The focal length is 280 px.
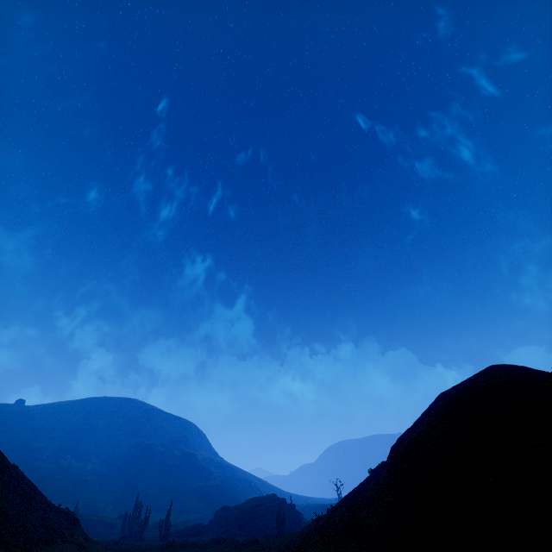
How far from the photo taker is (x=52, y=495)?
2518 inches

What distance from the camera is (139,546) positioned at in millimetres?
26109

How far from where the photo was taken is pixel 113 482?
73.5 m

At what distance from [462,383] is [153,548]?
30.1 meters

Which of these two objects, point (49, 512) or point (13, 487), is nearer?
point (13, 487)

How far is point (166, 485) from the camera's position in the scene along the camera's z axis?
74375 mm

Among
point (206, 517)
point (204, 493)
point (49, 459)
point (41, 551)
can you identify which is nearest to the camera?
point (41, 551)

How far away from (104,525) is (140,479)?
85.4 ft

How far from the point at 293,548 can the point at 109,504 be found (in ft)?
254

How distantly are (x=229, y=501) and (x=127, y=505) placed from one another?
2491 cm

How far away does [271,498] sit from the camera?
4622cm

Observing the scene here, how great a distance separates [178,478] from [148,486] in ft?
26.2

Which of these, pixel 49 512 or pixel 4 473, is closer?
pixel 4 473

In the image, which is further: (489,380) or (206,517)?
(206,517)

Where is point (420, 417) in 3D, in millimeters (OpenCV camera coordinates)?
(2509, 2464, 4793)

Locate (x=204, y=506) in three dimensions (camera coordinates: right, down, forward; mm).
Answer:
(-17644, 57209, 68438)

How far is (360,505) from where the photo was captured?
27.9 ft

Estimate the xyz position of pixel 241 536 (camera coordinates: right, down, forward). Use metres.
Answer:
(-4.84, 36.16, 38.25)

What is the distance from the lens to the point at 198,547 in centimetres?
2216

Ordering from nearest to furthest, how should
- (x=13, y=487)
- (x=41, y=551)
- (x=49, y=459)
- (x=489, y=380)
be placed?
(x=489, y=380)
(x=41, y=551)
(x=13, y=487)
(x=49, y=459)

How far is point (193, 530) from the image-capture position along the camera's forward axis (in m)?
40.6

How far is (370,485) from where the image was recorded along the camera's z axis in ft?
32.0

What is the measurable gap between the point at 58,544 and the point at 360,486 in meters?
16.1
